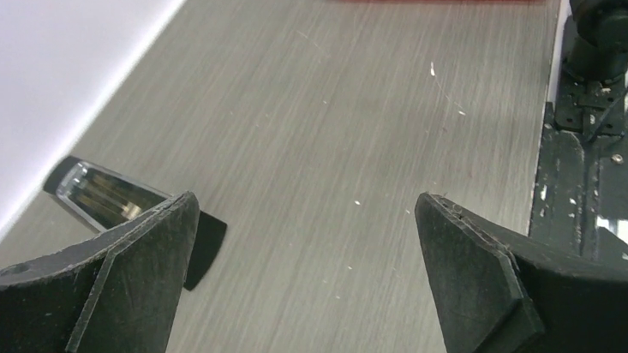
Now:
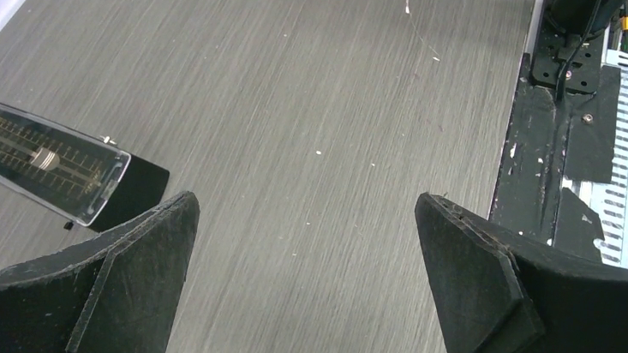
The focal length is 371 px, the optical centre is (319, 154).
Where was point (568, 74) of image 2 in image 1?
[592, 118]
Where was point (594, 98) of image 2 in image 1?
[622, 139]
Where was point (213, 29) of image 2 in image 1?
[264, 101]
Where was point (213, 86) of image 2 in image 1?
[264, 149]
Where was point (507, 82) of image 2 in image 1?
[532, 130]
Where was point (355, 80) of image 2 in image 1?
[388, 136]
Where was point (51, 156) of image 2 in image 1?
[136, 209]
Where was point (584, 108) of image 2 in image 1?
[613, 149]
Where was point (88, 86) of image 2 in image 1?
[162, 155]
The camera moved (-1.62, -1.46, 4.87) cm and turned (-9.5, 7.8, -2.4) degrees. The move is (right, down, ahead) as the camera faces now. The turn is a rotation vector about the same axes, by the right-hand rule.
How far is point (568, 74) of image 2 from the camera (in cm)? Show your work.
In image 1: (592, 118)
Lens distortion: small
Without the rotation = (592, 118) rotated by (9.5, -7.8, 2.4) degrees = (529, 70)
Parallax in x = 529 - 568 = -39 px
Pixels from centre = 529 - 319 = 210 px
Depth = (focal length * move right - pixels from centre * move ahead) / parallax = (371 * (-1.62) - 210 * 4.87) / (-39) = (-601.02 - 1022.7) / (-39) = -1623.72 / (-39) = 41.6 cm
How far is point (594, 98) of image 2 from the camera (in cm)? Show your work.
In image 1: (622, 139)
Lens distortion: small
Without the rotation = (622, 139) rotated by (9.5, -7.8, 2.4) degrees = (551, 92)
Parallax in x = 551 - 594 = -43 px
Pixels from centre = 551 - 319 = 232 px
Depth = (focal length * move right - pixels from centre * move ahead) / parallax = (371 * (-1.62) - 232 * 4.87) / (-43) = (-601.02 - 1129.84) / (-43) = -1730.86 / (-43) = 40.3 cm
